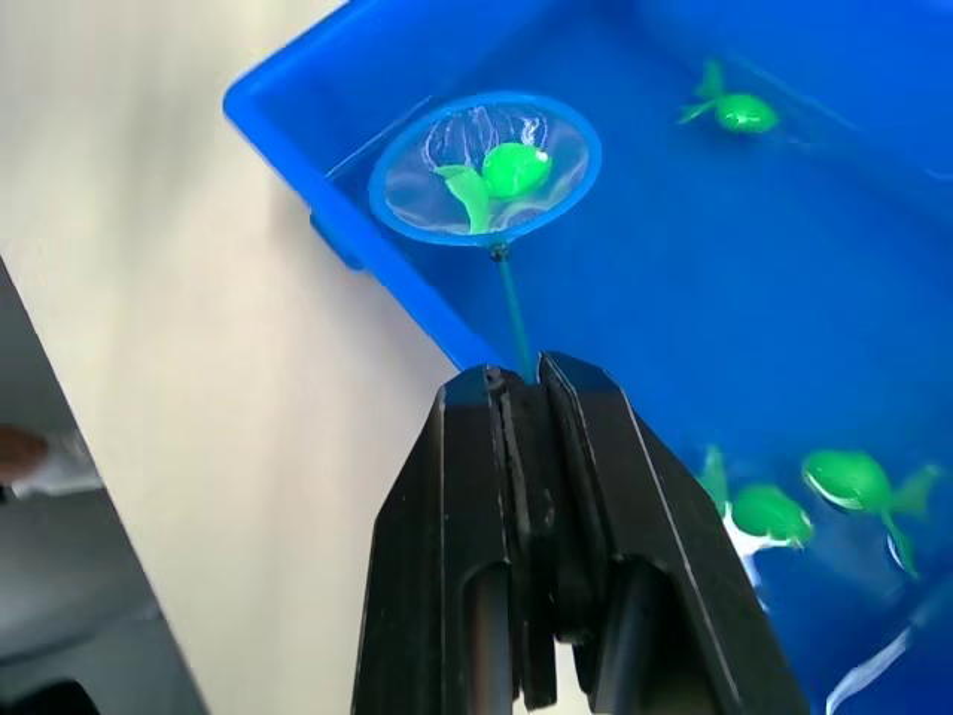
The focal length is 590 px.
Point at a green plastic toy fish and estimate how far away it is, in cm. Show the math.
Location: (505, 173)
Edges: (458, 200), (542, 152)
Apparent size = √((542 - 458)² + (200 - 152)²) = 97 px
Physical size ≈ 3.3 cm
Depth = focal length × physical size / apparent size = 590 × 3.3 / 97 = 20.1 cm
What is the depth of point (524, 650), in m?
0.063
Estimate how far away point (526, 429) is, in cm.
7.3
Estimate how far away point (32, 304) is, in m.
0.306
